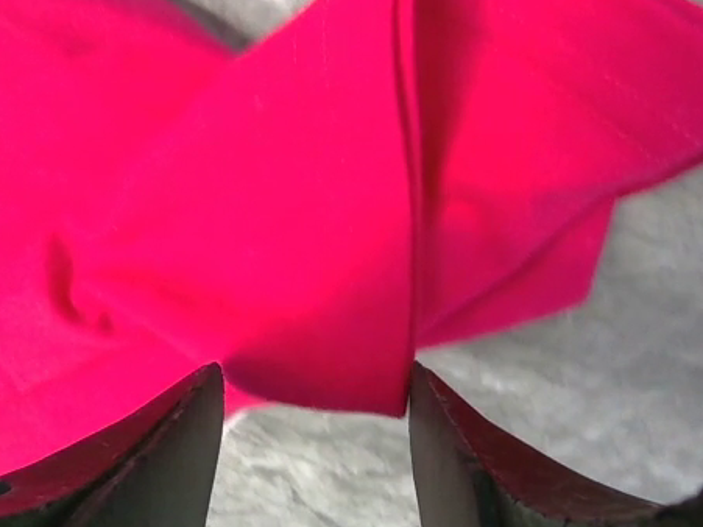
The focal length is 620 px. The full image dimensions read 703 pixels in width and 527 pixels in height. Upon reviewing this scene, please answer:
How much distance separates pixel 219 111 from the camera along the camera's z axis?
0.150m

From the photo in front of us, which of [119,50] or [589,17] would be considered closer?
[589,17]

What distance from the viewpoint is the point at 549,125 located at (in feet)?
0.463

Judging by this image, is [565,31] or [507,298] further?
[507,298]

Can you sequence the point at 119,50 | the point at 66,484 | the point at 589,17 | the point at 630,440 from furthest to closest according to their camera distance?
1. the point at 630,440
2. the point at 119,50
3. the point at 589,17
4. the point at 66,484

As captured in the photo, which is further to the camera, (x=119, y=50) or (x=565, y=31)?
(x=119, y=50)

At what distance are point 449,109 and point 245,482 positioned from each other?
0.154 m

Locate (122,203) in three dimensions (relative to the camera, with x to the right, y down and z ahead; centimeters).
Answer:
(-6.3, -1.6, 16.8)

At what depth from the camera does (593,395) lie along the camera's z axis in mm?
180

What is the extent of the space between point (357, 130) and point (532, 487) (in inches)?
3.61

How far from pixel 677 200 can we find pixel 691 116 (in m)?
0.028

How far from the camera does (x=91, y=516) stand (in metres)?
0.067

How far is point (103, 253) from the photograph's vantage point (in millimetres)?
172

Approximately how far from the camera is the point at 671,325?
16.7 cm

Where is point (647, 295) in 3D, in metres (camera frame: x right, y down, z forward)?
(0.079, 0.009, 0.166)

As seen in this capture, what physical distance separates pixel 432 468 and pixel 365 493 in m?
0.114

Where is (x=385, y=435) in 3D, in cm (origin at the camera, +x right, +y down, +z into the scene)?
(1.1, 5.7, 20.1)

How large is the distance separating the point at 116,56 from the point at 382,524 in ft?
0.571

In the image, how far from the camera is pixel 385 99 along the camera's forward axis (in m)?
0.140

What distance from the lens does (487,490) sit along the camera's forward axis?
0.245 ft

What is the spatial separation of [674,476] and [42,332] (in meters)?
0.199

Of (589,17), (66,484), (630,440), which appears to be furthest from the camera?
(630,440)

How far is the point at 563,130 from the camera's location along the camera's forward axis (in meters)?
0.140
